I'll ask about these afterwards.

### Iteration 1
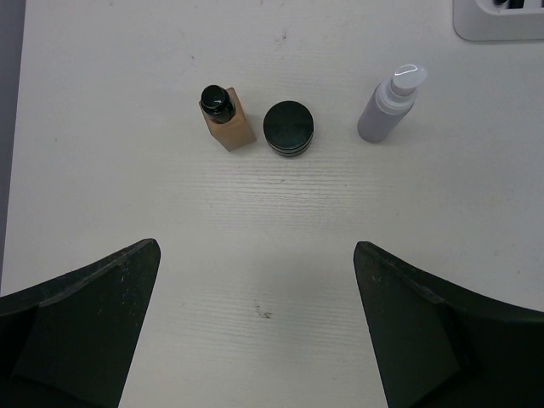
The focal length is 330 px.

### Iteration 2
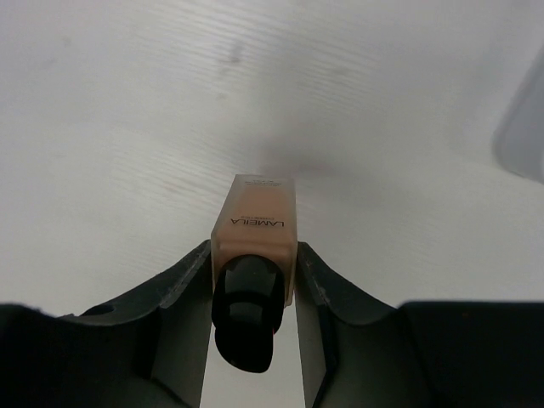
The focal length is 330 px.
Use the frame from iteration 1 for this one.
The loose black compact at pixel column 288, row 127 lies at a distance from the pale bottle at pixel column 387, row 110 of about 3 inches.
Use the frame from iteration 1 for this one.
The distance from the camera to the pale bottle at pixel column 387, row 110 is 9 inches.
